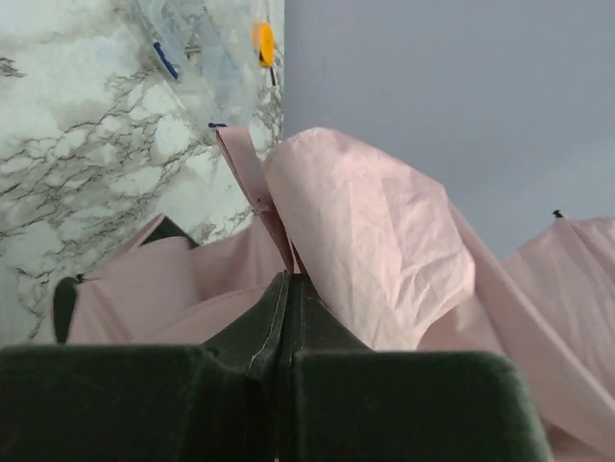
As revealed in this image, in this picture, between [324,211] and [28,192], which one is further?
[28,192]

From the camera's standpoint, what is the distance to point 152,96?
381mm

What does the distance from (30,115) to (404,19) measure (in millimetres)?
661

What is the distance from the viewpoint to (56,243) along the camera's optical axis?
0.291 m

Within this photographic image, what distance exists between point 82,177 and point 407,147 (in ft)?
1.999

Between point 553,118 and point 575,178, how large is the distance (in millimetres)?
119

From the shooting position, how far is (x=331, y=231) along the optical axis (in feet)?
0.448

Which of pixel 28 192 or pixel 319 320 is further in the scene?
pixel 28 192

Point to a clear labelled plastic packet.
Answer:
(198, 53)

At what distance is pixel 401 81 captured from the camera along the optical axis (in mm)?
731

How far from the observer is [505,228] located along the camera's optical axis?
2.470 feet

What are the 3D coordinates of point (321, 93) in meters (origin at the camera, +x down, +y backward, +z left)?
(-0.291, -0.773, -0.023)

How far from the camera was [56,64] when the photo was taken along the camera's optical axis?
277 mm

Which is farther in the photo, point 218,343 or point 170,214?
point 170,214

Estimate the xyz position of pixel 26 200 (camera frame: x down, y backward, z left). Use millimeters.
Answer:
(-25, -265, 202)

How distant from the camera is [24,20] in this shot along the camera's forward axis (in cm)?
25.2

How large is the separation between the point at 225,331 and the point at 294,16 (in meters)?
0.802

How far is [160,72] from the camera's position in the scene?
39.1 cm
